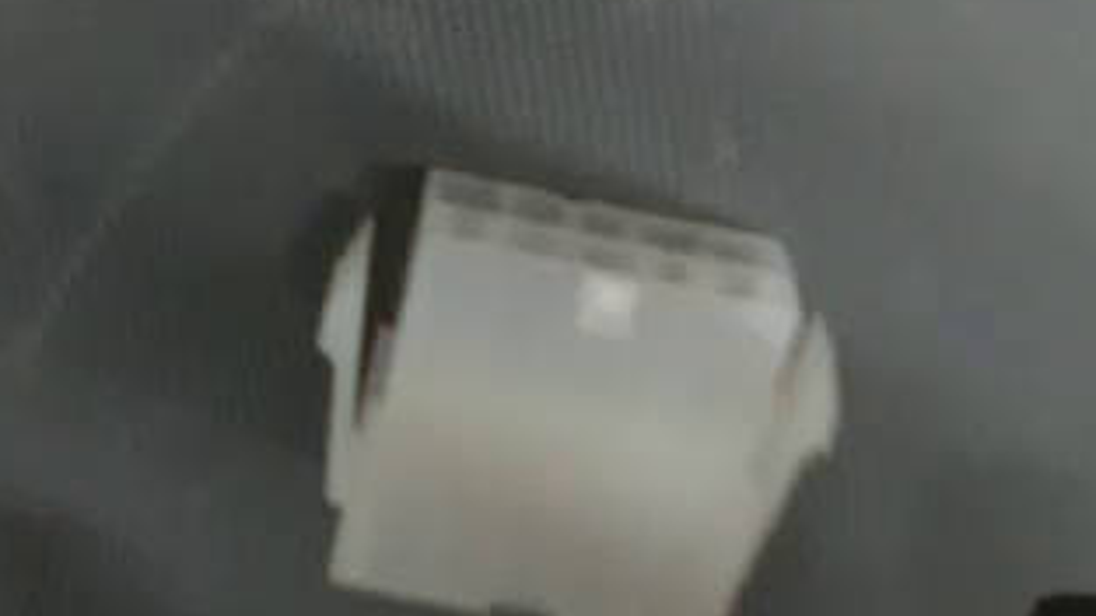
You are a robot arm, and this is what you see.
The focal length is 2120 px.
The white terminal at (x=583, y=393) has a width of 3.0 centimeters.
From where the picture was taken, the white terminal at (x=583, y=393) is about 12.7 centimeters away.
